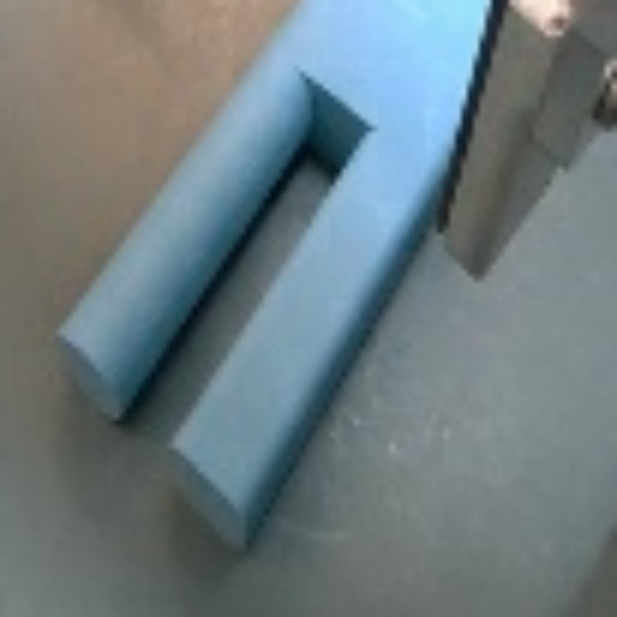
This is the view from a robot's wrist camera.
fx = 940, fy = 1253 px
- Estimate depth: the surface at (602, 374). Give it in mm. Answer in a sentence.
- Its depth is about 227mm.
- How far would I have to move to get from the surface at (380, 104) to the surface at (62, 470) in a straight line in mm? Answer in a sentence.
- The distance is about 97mm.
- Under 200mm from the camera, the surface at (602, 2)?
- yes
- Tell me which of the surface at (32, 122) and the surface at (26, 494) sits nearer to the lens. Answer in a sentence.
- That's the surface at (26, 494).
